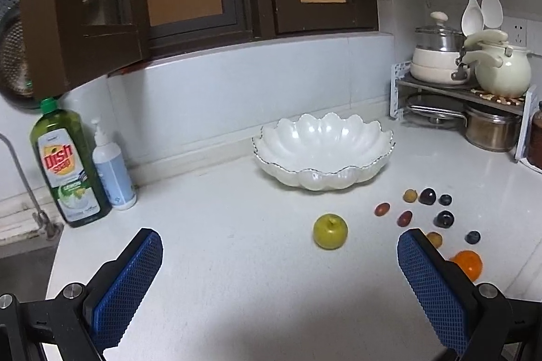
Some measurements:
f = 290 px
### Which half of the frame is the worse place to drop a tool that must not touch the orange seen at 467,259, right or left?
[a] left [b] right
[b] right

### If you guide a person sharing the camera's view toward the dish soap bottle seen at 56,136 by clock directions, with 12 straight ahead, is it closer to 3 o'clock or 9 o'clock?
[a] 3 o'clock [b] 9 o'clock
[b] 9 o'clock

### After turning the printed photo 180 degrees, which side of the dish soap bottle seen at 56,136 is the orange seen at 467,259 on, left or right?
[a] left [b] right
[a] left

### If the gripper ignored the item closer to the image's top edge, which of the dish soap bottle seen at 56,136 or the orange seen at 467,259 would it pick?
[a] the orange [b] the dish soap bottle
[a] the orange

